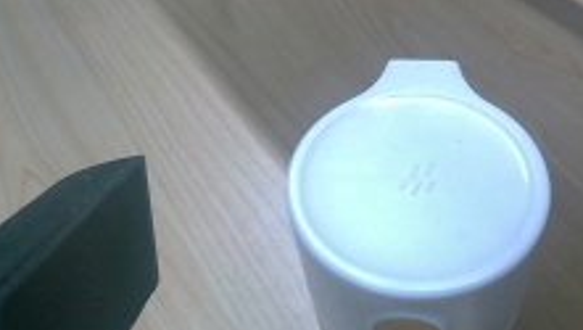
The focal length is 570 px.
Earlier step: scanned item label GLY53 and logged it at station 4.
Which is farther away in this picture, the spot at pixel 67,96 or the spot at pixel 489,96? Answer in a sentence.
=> Ranking the spot at pixel 67,96 and the spot at pixel 489,96 by depth, the farther comes out as the spot at pixel 67,96.
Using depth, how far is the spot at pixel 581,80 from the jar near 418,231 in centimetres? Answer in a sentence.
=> Going straight from the spot at pixel 581,80 to the jar near 418,231 covers 30.3 centimeters.
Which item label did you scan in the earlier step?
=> GLY53
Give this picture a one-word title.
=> Container
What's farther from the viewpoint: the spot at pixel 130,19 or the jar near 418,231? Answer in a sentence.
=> Seen from the camera, of the spot at pixel 130,19 and the jar near 418,231 the further one is the spot at pixel 130,19.
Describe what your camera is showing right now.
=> A white, round-topped container with a tab at its rim stands on a light wood-grain surface, with a dark gripper finger at the lower left.
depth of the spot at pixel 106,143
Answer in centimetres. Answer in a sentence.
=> The spot at pixel 106,143 has a depth from the camera of 43.6 centimeters.
